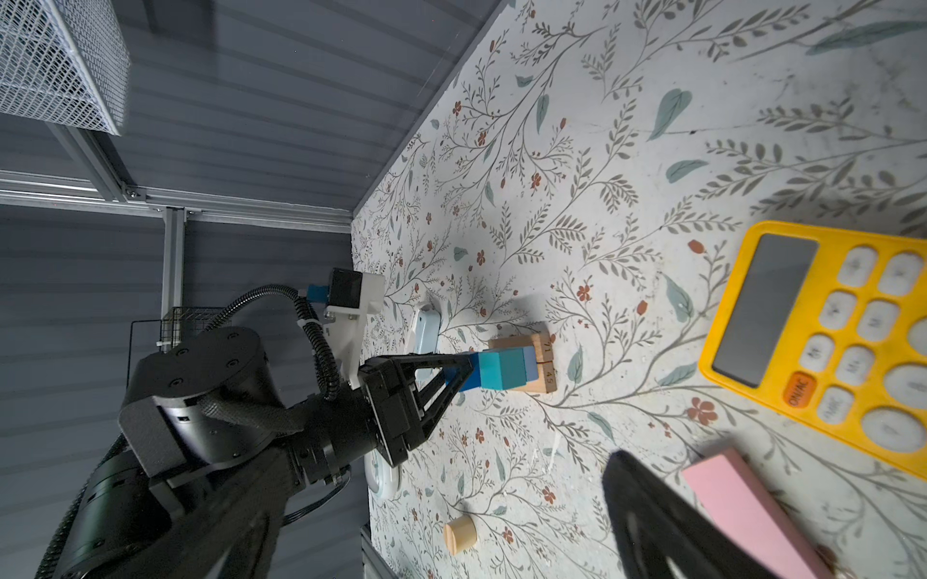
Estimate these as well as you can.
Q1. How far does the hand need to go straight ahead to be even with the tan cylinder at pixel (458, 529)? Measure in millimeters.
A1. Approximately 164 mm

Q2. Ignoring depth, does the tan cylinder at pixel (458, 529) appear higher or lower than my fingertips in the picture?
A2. Lower

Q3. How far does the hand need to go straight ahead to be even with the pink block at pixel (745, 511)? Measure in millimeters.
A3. Approximately 40 mm

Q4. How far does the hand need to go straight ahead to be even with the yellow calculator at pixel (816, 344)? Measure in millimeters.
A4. Approximately 59 mm

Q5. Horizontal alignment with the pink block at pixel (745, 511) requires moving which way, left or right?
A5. Right

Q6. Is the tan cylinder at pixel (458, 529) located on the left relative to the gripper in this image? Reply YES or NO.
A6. NO

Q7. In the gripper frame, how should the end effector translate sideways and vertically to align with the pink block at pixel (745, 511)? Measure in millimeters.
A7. 161 mm right; 93 mm down

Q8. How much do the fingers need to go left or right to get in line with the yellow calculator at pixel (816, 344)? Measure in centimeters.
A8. 17.4 cm right

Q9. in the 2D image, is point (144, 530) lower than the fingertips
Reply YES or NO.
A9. YES

